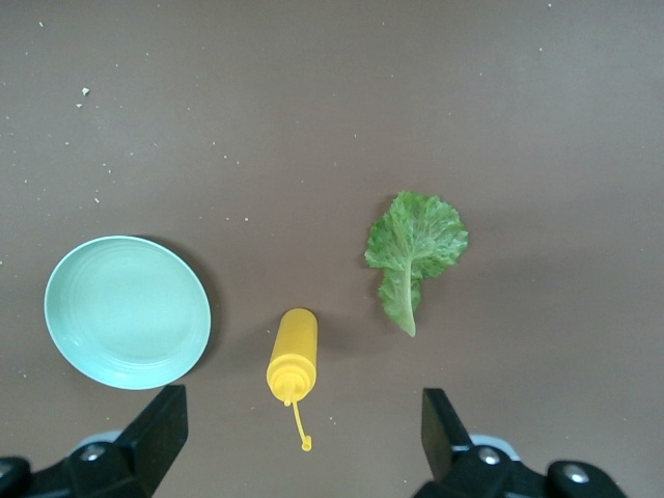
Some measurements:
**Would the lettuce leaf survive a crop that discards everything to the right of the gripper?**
No.

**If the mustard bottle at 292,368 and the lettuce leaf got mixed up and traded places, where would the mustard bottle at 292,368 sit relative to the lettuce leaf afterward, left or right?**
Right.

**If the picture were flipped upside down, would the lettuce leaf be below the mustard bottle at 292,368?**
Yes.

